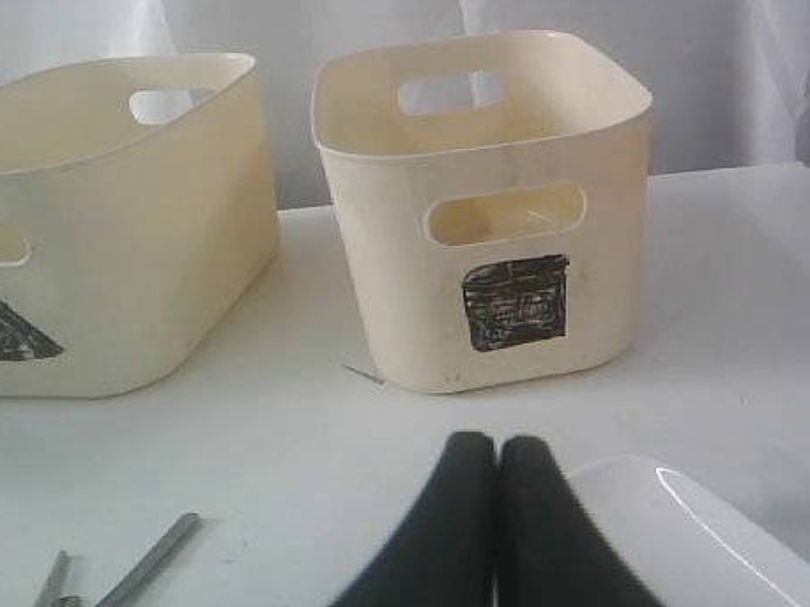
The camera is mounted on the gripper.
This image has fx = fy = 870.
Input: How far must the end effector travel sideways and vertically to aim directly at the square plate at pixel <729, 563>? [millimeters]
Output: Right: 96mm / down: 166mm.
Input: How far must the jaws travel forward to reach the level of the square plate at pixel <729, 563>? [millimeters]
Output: 186mm.
